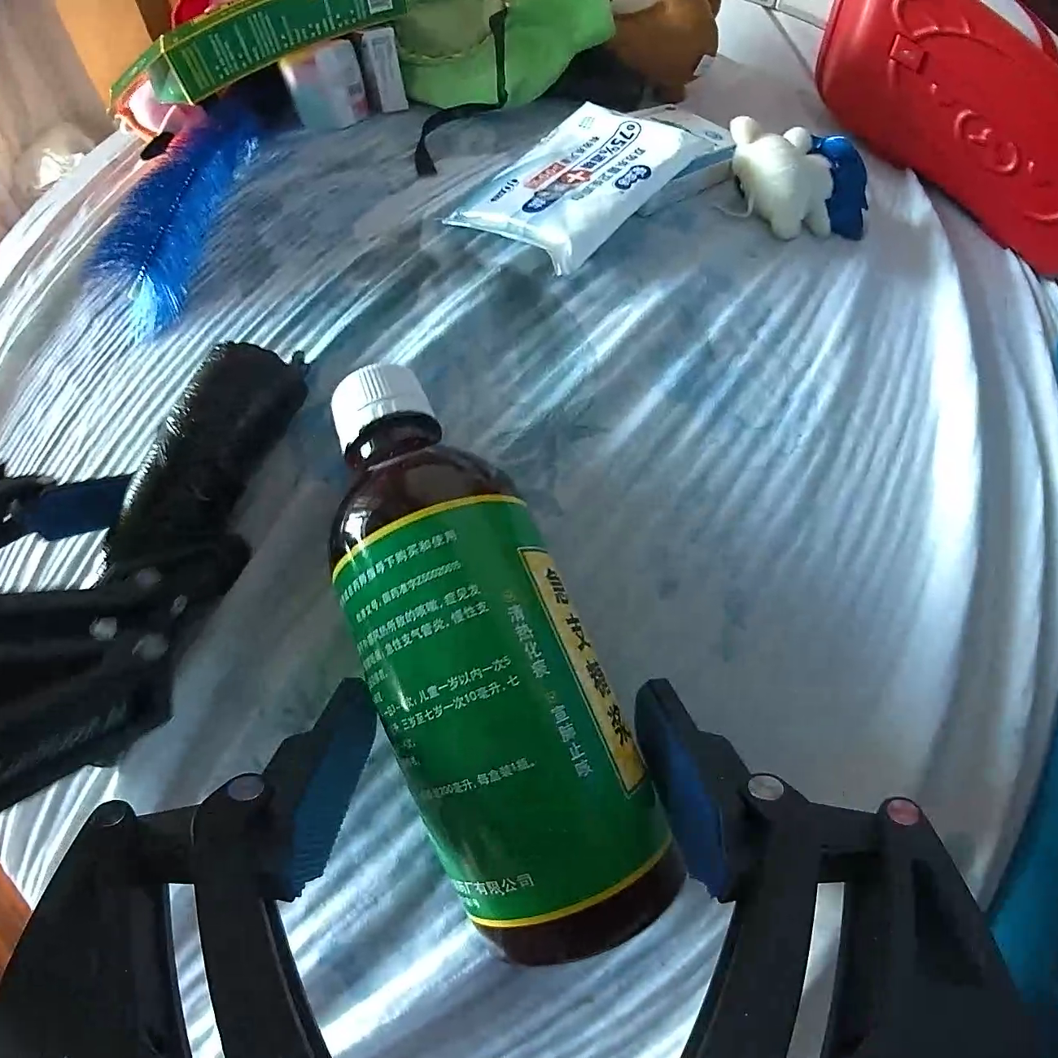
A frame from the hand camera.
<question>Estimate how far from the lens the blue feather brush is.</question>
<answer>6.9in</answer>
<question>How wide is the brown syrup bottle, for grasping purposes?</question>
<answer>1.8in</answer>
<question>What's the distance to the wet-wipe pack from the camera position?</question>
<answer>6.6in</answer>
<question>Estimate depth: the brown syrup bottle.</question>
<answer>3.6in</answer>
